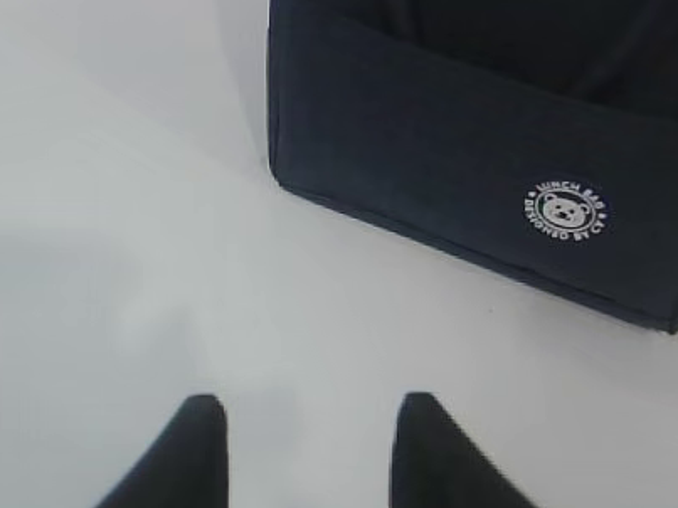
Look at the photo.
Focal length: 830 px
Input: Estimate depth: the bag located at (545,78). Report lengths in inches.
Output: Around 12 inches.
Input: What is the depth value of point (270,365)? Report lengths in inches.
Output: Around 14 inches.
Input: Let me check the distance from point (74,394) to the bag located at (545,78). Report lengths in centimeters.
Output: Around 22 centimeters.
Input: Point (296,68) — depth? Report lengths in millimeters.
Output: Around 336 millimeters.
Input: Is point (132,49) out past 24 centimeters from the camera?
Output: Yes.
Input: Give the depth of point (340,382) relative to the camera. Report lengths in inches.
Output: Around 14 inches.
